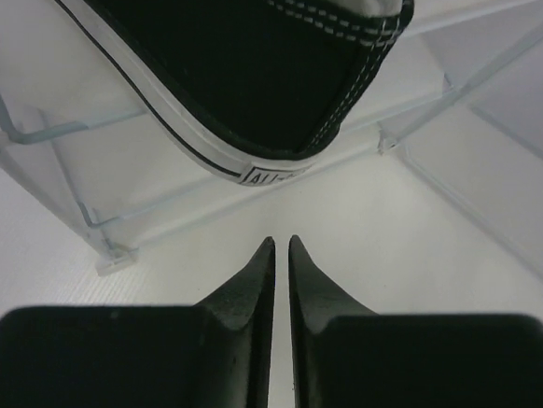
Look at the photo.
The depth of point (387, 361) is 3.2 cm.
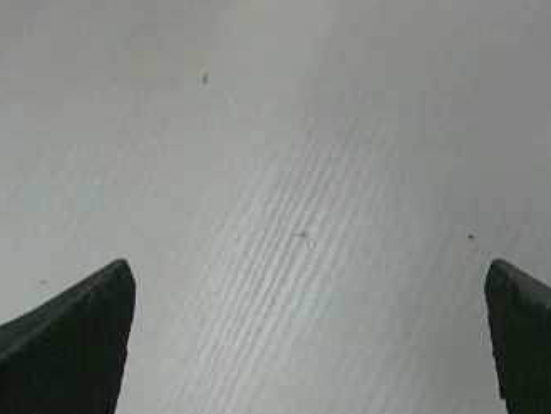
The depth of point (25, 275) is 31.5 cm.
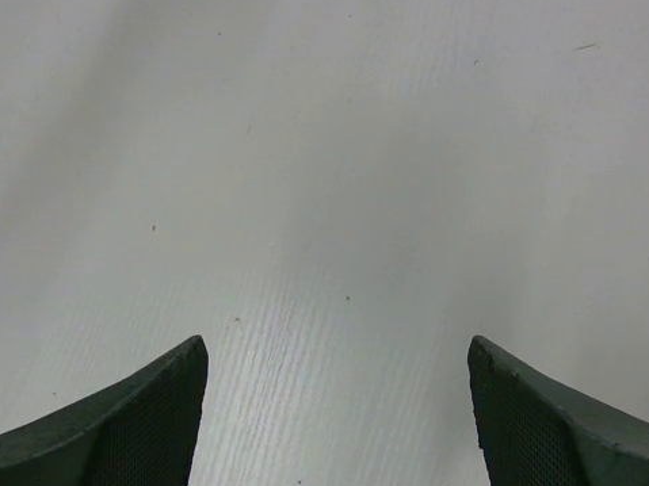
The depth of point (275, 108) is 34.0 cm.
